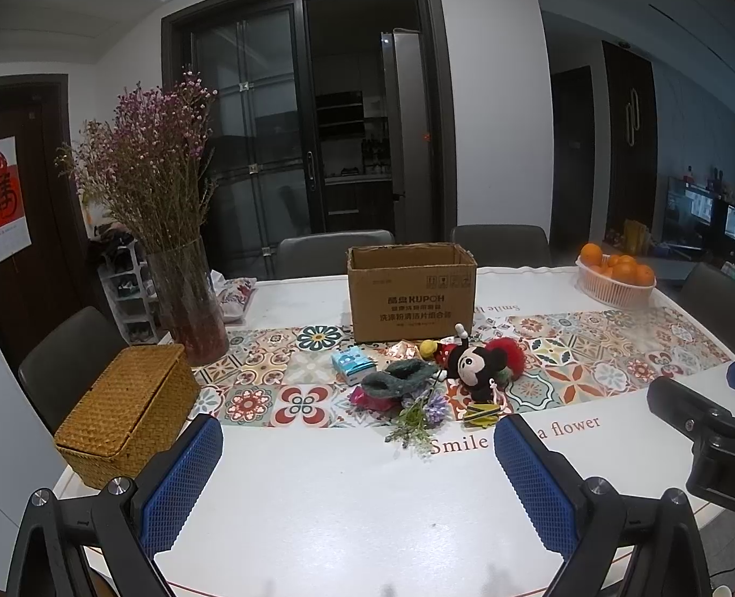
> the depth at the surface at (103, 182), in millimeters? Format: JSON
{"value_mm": 413}
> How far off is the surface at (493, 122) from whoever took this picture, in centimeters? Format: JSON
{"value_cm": 146.0}
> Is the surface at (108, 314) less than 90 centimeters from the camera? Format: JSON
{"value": false}
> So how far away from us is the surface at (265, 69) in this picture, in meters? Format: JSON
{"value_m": 1.429}
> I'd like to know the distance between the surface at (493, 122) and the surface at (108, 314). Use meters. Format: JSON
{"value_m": 2.505}
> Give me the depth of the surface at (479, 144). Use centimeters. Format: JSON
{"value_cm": 151.7}
